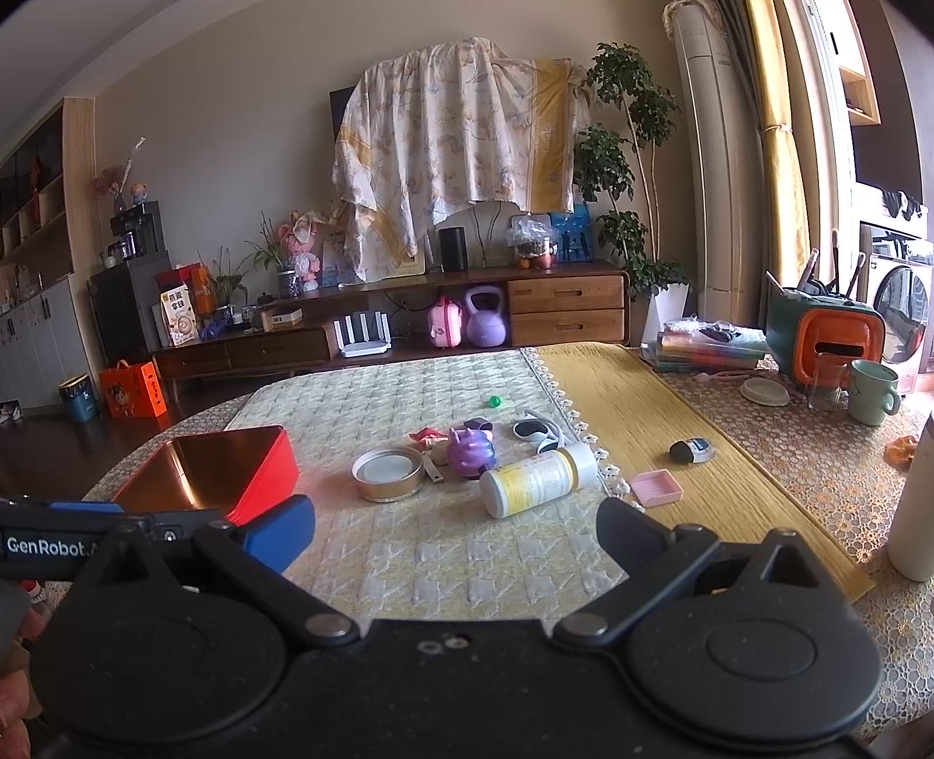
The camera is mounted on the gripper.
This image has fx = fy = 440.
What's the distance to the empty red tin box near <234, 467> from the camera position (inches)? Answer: roughly 19.5 in
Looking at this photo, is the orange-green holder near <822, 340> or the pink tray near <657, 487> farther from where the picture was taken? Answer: the orange-green holder
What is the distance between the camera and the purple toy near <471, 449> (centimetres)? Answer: roughly 42.8 cm
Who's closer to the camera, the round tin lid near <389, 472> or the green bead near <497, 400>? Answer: the round tin lid
